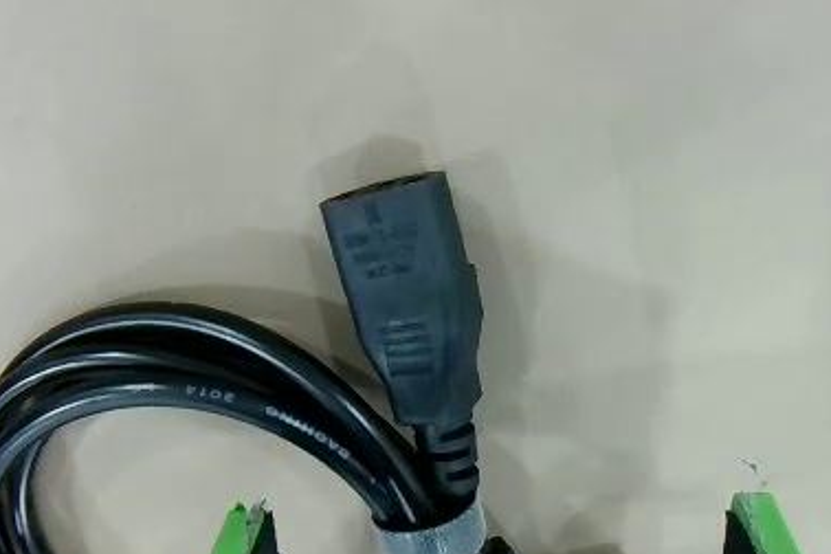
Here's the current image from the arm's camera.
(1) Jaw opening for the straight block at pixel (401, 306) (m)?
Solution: Close to 0.023 metres.
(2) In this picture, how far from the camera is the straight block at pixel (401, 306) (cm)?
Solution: I'd estimate 13.7 centimetres.
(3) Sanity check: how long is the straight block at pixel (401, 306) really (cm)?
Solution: Around 4.7 centimetres, longest side.
